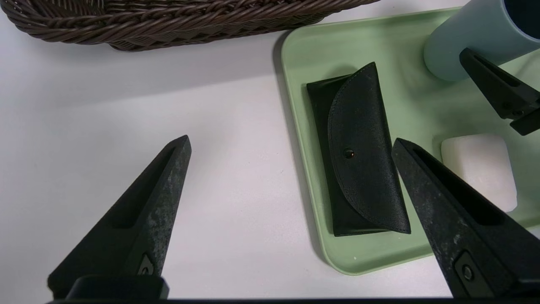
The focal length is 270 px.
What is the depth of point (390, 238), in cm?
29.1
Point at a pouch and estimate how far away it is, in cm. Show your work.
Position in the image: (363, 156)
Edge pixels: (339, 77), (372, 232)
Size in the image = sqrt((372 - 339)^2 + (232 - 77)^2) = 158 px
Real size ≈ 16.0 cm
Distance from the camera = focal length * real size / size in the image = 270 * 16.0 / 158 = 27.3 cm
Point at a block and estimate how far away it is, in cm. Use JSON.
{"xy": [481, 168], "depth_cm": 28.2}
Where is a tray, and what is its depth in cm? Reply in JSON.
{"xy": [379, 253], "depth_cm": 28.7}
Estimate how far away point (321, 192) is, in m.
0.287
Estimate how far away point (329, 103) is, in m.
0.275
